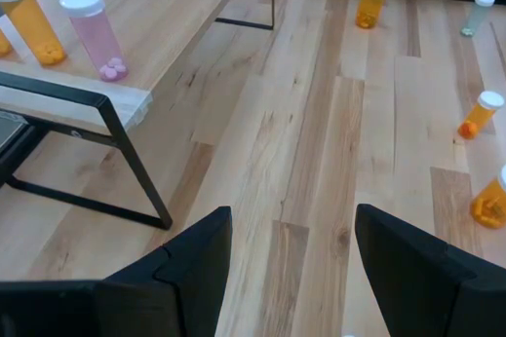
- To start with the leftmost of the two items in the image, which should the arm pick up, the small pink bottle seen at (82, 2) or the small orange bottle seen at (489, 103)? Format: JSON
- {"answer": "the small pink bottle"}
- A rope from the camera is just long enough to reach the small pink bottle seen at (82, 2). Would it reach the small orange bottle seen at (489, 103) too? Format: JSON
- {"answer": "no"}
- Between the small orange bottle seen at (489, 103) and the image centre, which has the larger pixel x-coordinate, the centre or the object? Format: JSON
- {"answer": "the object"}
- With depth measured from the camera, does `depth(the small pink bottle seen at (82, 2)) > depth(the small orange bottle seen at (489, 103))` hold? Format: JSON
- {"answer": "no"}
